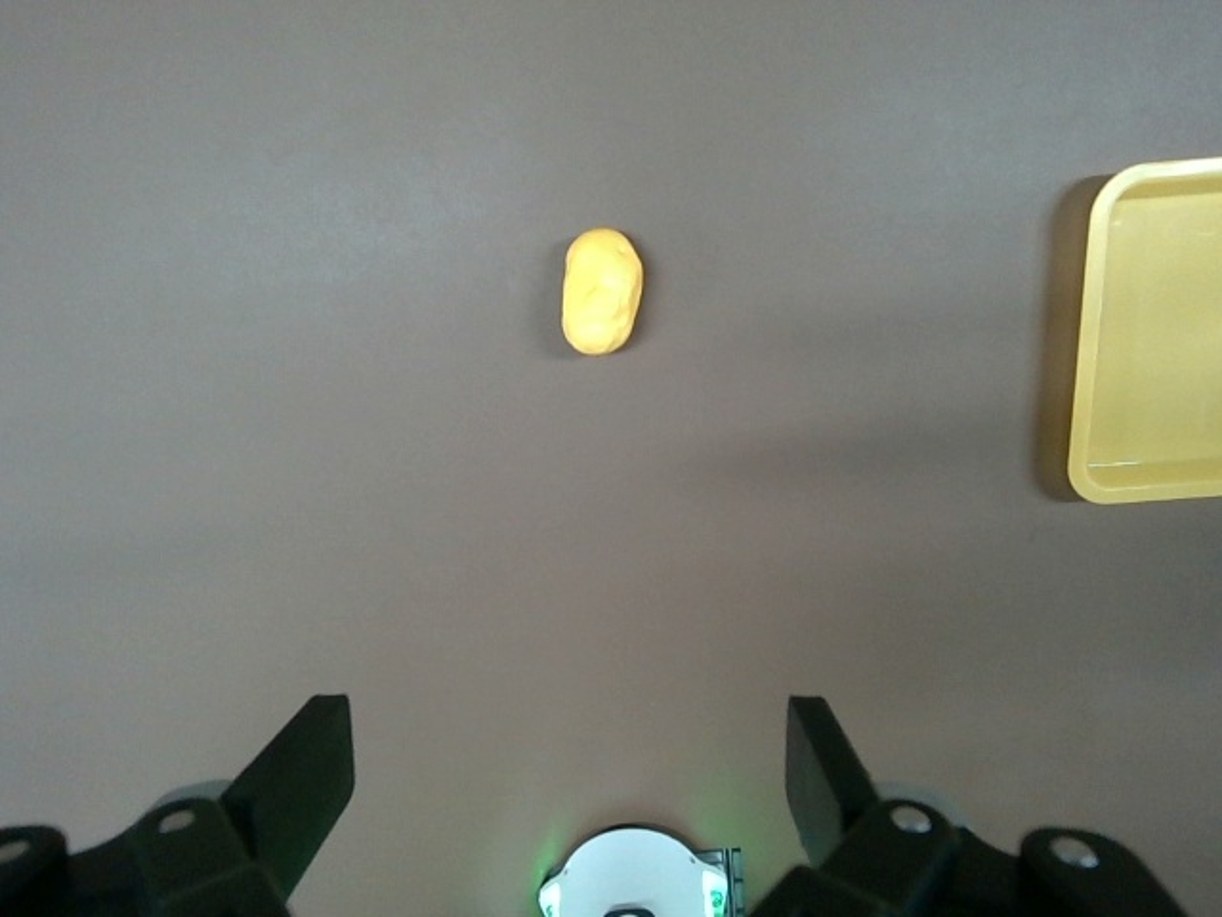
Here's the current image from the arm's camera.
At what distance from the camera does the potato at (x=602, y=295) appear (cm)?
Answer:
52.1
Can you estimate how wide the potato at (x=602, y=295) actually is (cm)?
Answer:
5.8
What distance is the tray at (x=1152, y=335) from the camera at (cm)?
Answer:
58.4
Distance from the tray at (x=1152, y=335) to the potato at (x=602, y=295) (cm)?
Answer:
44.1
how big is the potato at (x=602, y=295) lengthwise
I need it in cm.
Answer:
9.0
